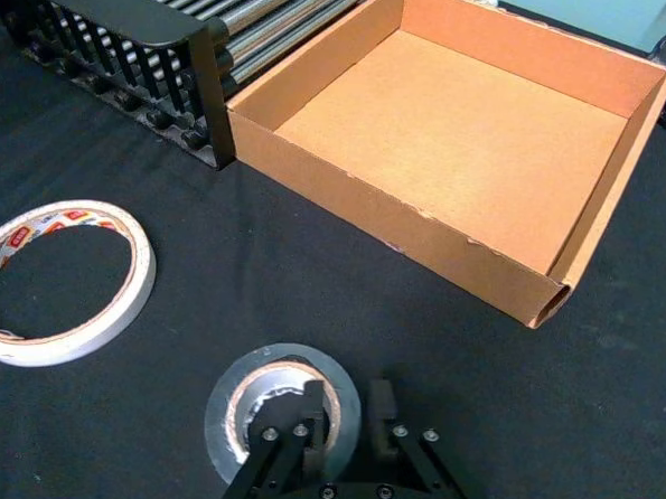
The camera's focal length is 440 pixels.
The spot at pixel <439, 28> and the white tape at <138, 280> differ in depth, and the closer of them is the white tape at <138, 280>.
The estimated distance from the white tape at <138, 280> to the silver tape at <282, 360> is 85 mm.
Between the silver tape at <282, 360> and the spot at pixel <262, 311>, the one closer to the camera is the silver tape at <282, 360>.
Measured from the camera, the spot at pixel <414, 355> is 204 mm away.
